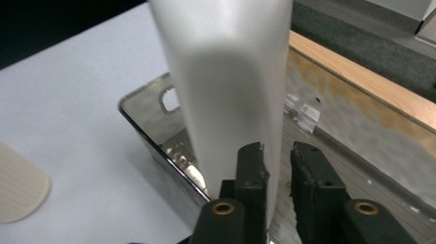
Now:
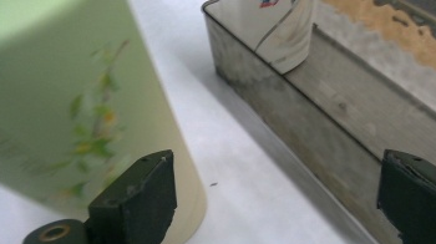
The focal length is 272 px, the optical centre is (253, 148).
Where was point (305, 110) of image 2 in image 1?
hidden
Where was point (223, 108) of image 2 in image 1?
[163, 202]
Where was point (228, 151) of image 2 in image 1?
out of view
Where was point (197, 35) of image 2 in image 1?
hidden
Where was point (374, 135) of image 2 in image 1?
hidden
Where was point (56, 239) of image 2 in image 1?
on the gripper
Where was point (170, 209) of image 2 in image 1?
on the gripper
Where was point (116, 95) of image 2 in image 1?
out of view
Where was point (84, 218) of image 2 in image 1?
out of view
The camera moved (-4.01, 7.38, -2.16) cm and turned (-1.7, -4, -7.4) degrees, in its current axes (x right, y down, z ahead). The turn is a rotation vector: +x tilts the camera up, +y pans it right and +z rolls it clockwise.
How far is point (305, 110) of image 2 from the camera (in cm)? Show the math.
In image 1: hidden, so can't triangulate
Depth ≈ 18.9 cm
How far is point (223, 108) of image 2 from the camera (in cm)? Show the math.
In image 1: (163, 202)
Lens distortion: small
With the camera's turn undone = (163, 202) rotated by (1.7, 4, 7.4) degrees = (178, 182)
Disparity in y = 182 - 108 = 74 px
Pixels from centre = 182 - 148 = 34 px
Depth = (focal length · move down - pixels from centre · move ahead) / disparity = (272 · 7.38 - 34 · (-2.16)) / 74 = (2007.36 - (-73.44)) / 74 = 2080.8 / 74 = 28.1 cm
